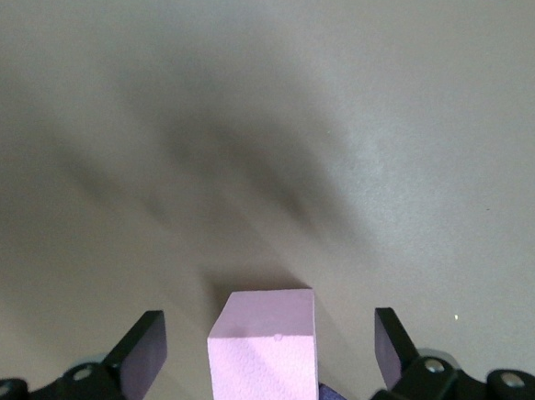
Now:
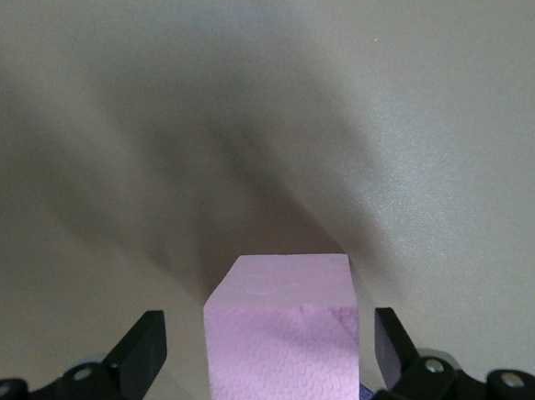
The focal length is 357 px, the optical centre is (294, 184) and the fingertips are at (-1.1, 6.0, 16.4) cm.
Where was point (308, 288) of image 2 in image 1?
[281, 321]
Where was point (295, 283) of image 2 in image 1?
[272, 317]
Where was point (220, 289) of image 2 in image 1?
[218, 322]
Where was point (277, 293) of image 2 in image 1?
[259, 325]
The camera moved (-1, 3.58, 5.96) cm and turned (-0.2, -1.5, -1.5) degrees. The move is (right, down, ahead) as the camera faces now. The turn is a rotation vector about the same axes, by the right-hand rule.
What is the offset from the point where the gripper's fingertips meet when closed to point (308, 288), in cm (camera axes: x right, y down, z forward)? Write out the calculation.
Same point in image 1: (281, 321)
Lens distortion: small
Corrected for the turn = (281, 321) rotated by (0.2, 1.5, 1.5) degrees = (287, 319)
Disparity in y = 319 - 288 = 31 px
Pixels from centre = 319 - 184 = 135 px
Depth = (focal length · move down - pixels from centre · move ahead) / disparity = (357 · 3.58 - 135 · 5.96) / 31 = (1278.06 - 804.6) / 31 = 473.46 / 31 = 15.3 cm
Right of the camera = (x - centre x) · depth / focal length = (308 - 294) · 15.3 / 357 = 0.6 cm
Down from the camera = (y - centre y) · depth / focal length = (288 - 184) · 15.3 / 357 = 4.5 cm
From the fingertips = (right, down, depth) - fingertips = (0.6, 4.5, 15.3) - (-1.1, 6.0, 16.4) = (1.7, -1.5, -1.1) cm
Would the fingertips close on that exact spot? maybe
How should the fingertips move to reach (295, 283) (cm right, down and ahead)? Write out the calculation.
Same point in image 1: (272, 317)
Lens distortion: small
Corrected for the turn = (272, 317) rotated by (0.2, 1.5, 1.5) degrees = (278, 315)
Disparity in y = 315 - 283 = 32 px
Pixels from centre = 315 - 184 = 131 px
Depth = (focal length · move down - pixels from centre · move ahead) / disparity = (357 · 3.58 - 131 · 5.96) / 32 = (1278.06 - 780.76) / 32 = 497.3 / 32 = 15.5 cm
Right of the camera = (x - centre x) · depth / focal length = (295 - 294) · 15.5 / 357 = 0.0 cm
Down from the camera = (y - centre y) · depth / focal length = (283 - 184) · 15.5 / 357 = 4.3 cm
From the fingertips = (right, down, depth) - fingertips = (0.0, 4.3, 15.5) - (-1.1, 6.0, 16.4) = (1.1, -1.7, -0.9) cm
Would the fingertips close on that exact spot? maybe
